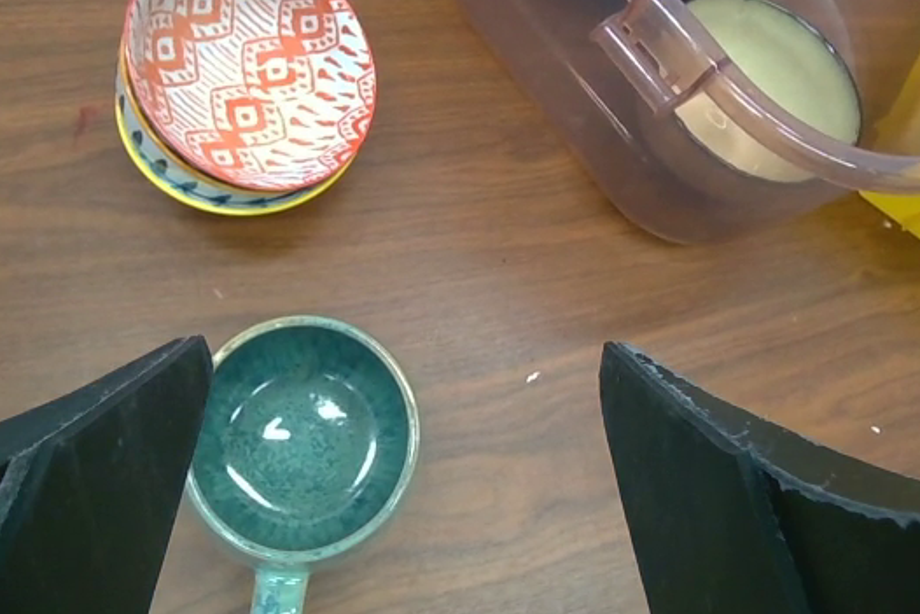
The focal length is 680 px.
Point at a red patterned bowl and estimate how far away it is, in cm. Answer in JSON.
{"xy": [249, 62], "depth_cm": 34.9}
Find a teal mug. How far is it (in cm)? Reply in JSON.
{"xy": [306, 429], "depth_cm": 33.0}
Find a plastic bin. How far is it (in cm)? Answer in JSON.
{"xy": [648, 48], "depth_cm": 27.2}
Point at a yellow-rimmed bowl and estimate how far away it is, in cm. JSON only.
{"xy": [219, 191], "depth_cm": 30.9}
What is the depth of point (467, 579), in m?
0.332
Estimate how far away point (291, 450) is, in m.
0.326
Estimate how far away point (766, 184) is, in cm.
31.2
